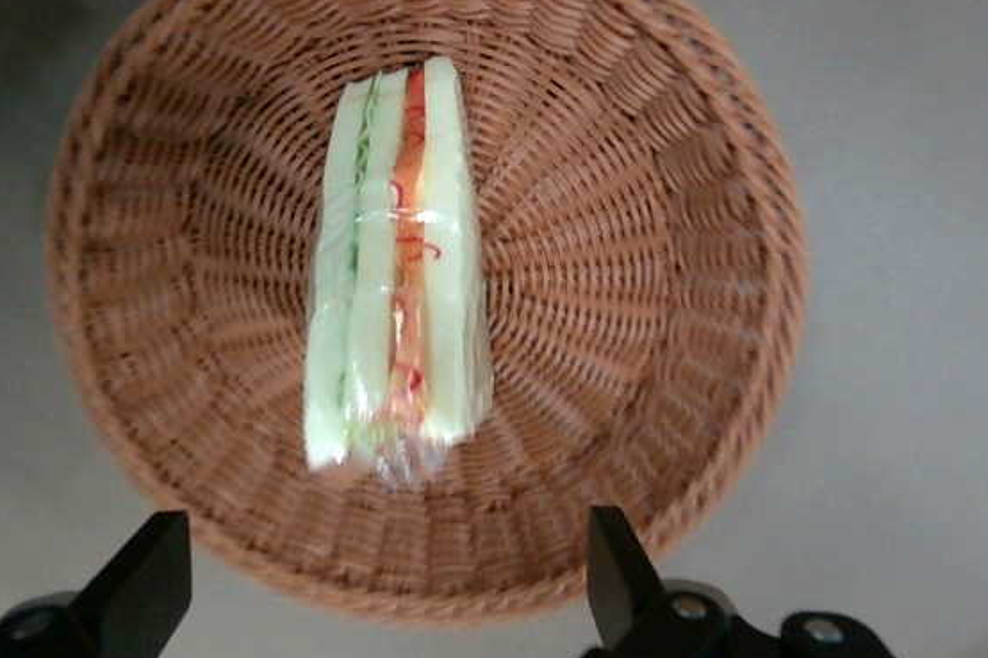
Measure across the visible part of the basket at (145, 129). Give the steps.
Physical size ~ 28.8 cm
Opposite edges: (96, 425), (753, 91)
Size in pixels = sqrt((753 - 96)**2 + (425 - 91)**2) = 737 px
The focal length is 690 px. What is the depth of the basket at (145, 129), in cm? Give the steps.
Distance from the camera = focal length * physical size / size in pixels = 690 * 28.8 / 737 = 27.0 cm
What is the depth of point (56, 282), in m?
0.27
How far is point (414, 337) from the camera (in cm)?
20.3
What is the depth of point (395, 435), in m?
0.20
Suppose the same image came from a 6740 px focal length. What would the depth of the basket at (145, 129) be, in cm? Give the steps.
Distance from the camera = focal length * physical size / size in pixels = 6740 * 28.8 / 737 = 263.4 cm
